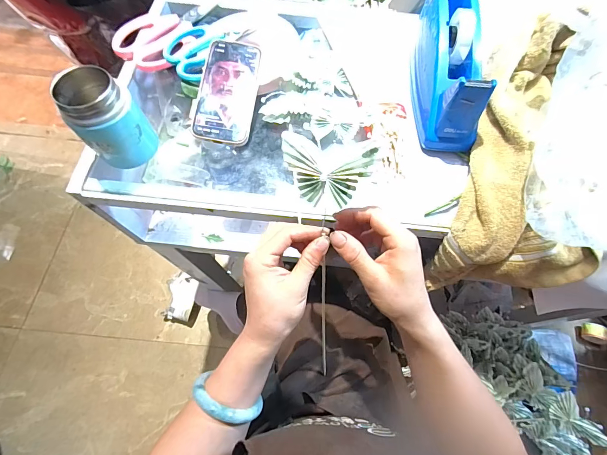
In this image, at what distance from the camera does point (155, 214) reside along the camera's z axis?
59.7 cm

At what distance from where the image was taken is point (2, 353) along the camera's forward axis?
1.07m

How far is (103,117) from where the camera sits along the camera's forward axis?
0.36 meters

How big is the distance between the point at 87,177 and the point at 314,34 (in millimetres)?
405

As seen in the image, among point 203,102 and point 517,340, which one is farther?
point 517,340

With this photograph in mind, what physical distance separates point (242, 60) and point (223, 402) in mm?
418

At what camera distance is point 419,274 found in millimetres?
287

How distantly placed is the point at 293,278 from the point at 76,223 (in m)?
1.24

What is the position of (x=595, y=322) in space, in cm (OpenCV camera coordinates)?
(99.7, 32.4, 104.6)

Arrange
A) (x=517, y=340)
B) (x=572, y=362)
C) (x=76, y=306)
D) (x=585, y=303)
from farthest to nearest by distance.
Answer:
(x=76, y=306) > (x=572, y=362) > (x=517, y=340) > (x=585, y=303)

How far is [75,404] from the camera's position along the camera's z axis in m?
1.02

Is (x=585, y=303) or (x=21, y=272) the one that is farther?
(x=21, y=272)

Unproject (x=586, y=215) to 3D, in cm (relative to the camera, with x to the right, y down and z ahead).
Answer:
(34.7, -1.4, 37.5)

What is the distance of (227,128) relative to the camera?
441 mm

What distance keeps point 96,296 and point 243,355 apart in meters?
1.04

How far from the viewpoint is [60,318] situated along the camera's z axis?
1.12 metres

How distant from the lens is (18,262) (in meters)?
1.19

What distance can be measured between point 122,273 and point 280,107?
0.98m

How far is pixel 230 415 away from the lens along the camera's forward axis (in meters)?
0.31

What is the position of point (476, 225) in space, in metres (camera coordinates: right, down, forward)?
(0.211, -0.003, 0.383)

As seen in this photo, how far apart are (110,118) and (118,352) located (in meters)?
0.94

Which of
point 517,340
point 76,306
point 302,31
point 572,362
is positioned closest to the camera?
point 302,31

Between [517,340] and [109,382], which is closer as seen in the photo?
[517,340]
